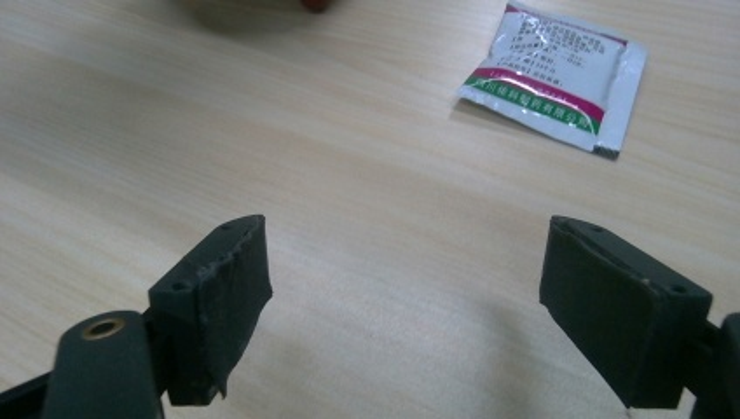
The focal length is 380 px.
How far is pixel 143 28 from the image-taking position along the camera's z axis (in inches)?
8.16

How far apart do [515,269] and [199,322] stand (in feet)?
0.324

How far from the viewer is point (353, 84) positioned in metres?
0.177

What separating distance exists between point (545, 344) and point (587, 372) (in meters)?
0.013

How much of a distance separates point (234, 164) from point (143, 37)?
112mm

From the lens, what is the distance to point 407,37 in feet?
0.646

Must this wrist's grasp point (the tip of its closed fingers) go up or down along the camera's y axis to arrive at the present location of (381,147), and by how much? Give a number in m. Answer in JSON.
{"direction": "up", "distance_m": 0.032}

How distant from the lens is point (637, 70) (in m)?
0.173

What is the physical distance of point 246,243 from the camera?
0.264 ft

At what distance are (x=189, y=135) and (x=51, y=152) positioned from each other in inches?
2.25

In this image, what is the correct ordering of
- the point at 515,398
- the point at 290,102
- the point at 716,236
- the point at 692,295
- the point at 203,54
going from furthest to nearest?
the point at 203,54 → the point at 290,102 → the point at 716,236 → the point at 515,398 → the point at 692,295

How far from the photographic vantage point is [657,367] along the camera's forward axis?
0.065 meters

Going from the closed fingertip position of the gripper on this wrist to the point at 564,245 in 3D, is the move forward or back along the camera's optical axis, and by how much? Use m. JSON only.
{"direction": "back", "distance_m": 0.027}

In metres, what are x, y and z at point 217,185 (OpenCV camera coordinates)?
(-0.059, -0.009, 0.147)

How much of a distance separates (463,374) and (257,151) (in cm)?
11.2

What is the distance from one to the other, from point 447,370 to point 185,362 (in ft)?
0.238

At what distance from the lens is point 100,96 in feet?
0.580

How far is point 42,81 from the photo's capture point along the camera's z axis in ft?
0.604

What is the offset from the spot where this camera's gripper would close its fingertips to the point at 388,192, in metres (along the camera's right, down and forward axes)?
(-0.002, -0.013, 0.031)

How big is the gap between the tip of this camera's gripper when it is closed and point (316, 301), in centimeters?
3.5

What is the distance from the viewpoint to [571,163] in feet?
0.489

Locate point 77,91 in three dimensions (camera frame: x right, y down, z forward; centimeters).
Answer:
(-13.9, -5.6, 17.9)

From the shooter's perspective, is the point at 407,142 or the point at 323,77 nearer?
the point at 407,142

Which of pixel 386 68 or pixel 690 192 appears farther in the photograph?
pixel 386 68

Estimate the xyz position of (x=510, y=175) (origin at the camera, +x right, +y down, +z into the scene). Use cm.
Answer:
(5.5, -1.3, 14.6)

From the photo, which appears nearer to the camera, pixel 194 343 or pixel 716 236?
pixel 194 343

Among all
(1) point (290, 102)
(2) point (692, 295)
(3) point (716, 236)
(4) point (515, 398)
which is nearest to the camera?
(2) point (692, 295)
